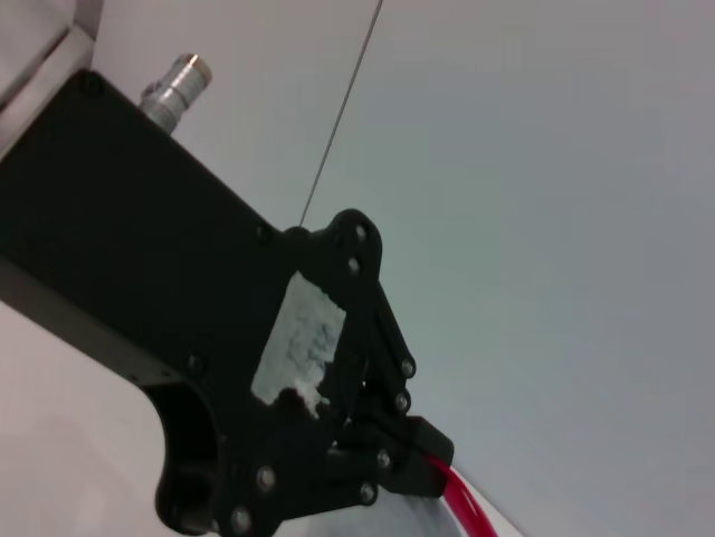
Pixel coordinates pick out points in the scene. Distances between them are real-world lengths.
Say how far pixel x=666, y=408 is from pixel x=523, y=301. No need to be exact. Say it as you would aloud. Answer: Ten centimetres.
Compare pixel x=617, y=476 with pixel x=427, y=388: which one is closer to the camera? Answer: Pixel x=617, y=476.
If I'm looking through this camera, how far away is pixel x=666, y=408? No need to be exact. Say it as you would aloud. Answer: Thirty-six centimetres.
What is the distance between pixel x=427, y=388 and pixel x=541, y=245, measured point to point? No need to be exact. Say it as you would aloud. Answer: Thirteen centimetres.
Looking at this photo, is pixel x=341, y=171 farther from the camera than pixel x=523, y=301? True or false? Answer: True.
